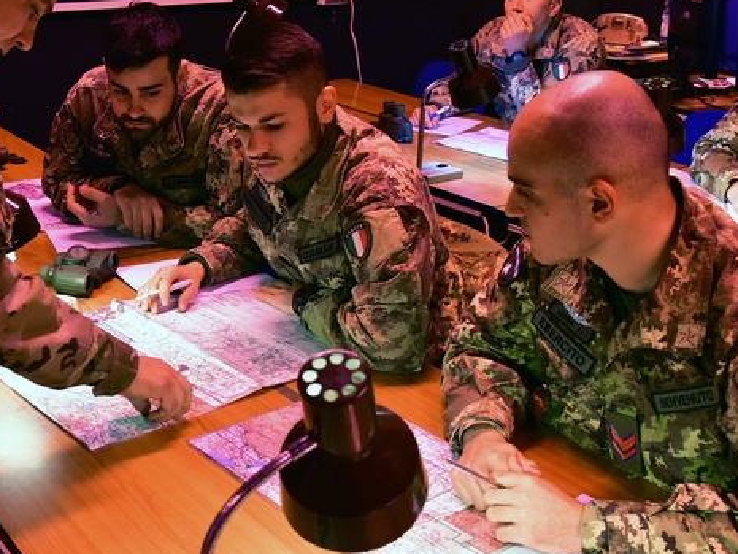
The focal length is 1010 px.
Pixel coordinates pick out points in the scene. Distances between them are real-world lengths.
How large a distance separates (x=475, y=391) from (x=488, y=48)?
2.94 meters

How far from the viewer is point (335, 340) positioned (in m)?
1.91

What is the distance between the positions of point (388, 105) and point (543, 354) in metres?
1.93

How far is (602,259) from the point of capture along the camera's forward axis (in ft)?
4.77

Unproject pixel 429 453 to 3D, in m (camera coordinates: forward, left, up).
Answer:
(1.59, -0.09, -0.27)

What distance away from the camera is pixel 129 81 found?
250 centimetres

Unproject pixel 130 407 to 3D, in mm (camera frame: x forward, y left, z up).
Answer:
(1710, 410, -223)

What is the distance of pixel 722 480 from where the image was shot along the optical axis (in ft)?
4.79

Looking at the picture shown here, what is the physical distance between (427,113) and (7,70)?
5.31 feet

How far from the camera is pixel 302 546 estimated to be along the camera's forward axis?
4.47 ft

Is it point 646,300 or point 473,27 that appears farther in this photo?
point 473,27

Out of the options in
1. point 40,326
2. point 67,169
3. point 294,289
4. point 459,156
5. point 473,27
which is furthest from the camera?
point 473,27

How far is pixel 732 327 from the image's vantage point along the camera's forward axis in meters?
1.38

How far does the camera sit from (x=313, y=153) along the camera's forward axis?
2002 mm

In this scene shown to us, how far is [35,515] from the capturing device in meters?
1.40

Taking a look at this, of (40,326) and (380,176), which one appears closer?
(40,326)

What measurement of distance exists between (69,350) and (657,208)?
83 cm

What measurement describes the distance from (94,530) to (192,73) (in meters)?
1.70

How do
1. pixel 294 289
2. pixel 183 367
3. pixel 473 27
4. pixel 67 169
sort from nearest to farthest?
pixel 183 367, pixel 294 289, pixel 67 169, pixel 473 27

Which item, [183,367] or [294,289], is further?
[294,289]

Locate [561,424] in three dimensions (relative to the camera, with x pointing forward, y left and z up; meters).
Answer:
(1.67, -0.30, -0.23)

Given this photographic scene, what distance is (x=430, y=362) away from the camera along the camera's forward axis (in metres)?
1.94

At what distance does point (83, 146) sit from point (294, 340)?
3.88ft
